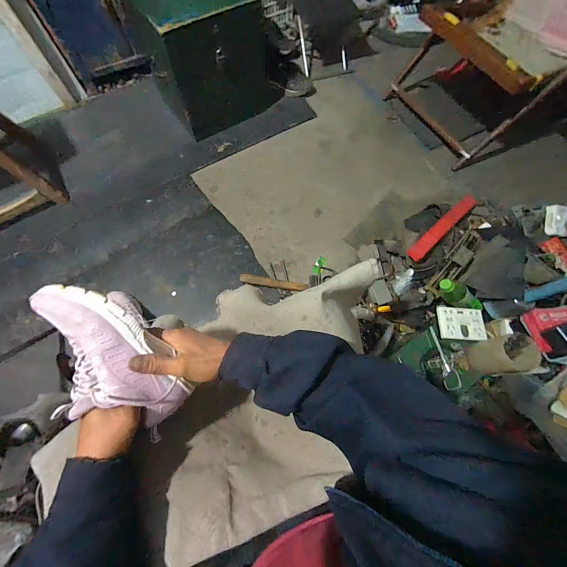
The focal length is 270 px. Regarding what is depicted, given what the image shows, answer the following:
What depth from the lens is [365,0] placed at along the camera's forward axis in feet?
3.53

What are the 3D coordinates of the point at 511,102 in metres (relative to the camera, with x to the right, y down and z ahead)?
(0.701, -0.554, 0.814)

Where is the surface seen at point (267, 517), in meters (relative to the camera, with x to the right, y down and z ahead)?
(-0.020, 0.288, 0.327)

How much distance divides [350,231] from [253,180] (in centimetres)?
41.0

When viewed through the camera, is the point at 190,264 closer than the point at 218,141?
Yes

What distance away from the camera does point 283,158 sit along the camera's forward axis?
101.1cm

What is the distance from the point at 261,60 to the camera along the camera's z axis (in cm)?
97.8

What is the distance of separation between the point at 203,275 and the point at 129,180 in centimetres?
52.1

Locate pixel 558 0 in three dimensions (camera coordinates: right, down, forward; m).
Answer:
(0.824, -0.848, 0.794)

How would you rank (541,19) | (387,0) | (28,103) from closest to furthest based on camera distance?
1. (541,19)
2. (28,103)
3. (387,0)

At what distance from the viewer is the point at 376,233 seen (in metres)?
0.95

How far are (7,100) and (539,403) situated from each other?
5.874 ft

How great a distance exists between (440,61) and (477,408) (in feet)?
4.15

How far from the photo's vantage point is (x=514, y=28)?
2.964 feet

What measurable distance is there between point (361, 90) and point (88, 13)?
3.440 ft

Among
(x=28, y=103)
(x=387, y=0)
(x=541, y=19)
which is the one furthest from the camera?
(x=387, y=0)

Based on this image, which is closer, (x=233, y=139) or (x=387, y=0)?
(x=233, y=139)

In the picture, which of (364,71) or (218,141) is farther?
(364,71)

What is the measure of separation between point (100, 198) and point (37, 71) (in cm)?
47.4

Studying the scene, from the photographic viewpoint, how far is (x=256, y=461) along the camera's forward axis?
0.38 metres

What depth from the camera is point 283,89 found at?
1.11m

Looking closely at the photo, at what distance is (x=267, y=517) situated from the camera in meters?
0.33

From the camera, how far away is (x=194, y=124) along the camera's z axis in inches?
39.05
